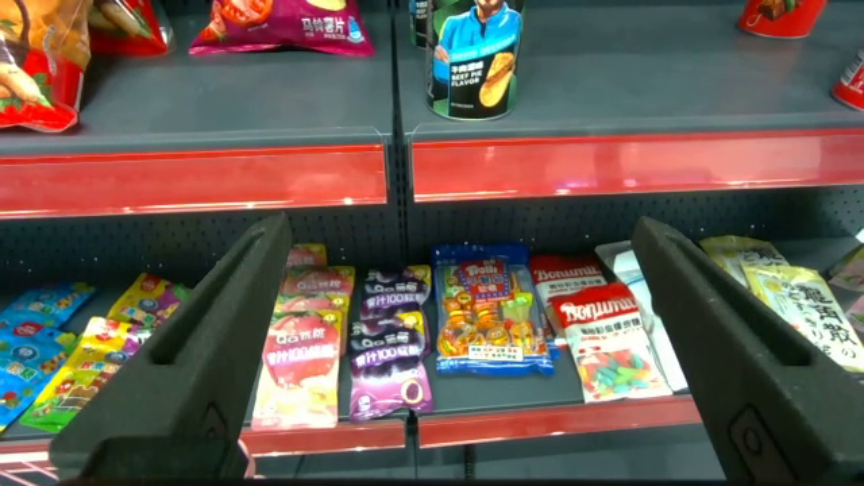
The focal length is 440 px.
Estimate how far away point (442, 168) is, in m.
0.293
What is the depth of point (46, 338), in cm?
67.9
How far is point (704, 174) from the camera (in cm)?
30.7
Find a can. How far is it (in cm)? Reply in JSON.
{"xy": [473, 26], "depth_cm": 26.9}
